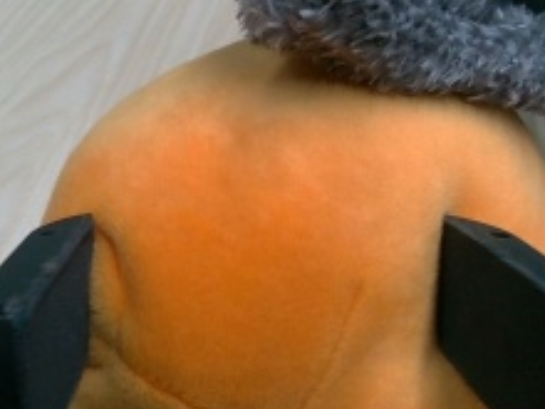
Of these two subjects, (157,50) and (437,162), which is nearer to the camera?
(437,162)

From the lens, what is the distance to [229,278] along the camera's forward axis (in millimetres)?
87

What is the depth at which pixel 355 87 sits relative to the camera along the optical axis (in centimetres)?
9.5

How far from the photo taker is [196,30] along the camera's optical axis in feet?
0.965

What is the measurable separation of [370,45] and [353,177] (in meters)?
0.031

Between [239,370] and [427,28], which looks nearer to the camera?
[239,370]

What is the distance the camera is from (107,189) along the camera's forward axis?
9.2 centimetres

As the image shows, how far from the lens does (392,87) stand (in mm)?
95

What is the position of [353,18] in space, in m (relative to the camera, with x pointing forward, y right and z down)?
(0.101, 0.014, -0.034)

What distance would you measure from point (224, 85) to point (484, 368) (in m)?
0.063

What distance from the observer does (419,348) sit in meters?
0.090

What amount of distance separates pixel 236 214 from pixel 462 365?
43 millimetres

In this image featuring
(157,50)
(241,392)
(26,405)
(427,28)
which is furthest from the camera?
(157,50)

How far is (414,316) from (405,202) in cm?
1.9

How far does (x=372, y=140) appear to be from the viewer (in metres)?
0.091

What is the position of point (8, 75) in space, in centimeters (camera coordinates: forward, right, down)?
(25.9, -13.2, -6.5)

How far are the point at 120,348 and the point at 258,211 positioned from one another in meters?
0.034

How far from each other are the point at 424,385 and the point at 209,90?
0.062m

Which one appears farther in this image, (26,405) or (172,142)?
(172,142)

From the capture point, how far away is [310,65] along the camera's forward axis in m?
0.099

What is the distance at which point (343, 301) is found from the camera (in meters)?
0.086

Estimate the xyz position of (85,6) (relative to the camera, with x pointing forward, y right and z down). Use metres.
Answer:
(0.304, -0.109, -0.115)

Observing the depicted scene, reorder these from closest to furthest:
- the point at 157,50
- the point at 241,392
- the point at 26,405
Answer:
the point at 26,405, the point at 241,392, the point at 157,50
